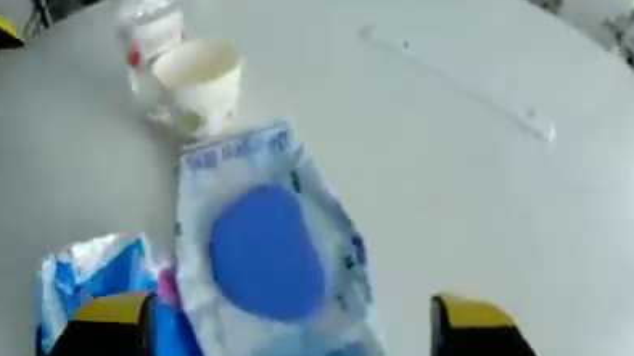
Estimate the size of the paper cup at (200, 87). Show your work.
Actual span ≈ 6.3 cm
Opposite edges: (165, 101), (240, 72)
Span in pixels = √((240 - 165)² + (101 - 72)²) = 80 px
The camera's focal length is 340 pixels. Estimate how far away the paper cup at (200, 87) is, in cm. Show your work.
Distance from the camera = focal length · actual span / span in pixels = 340 · 6.3 / 80 = 26.8 cm
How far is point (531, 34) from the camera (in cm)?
54.1
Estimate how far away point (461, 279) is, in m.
0.23
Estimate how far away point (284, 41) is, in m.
0.44
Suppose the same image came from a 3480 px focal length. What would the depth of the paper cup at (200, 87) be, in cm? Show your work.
Distance from the camera = focal length · actual span / span in pixels = 3480 · 6.3 / 80 = 274.1 cm
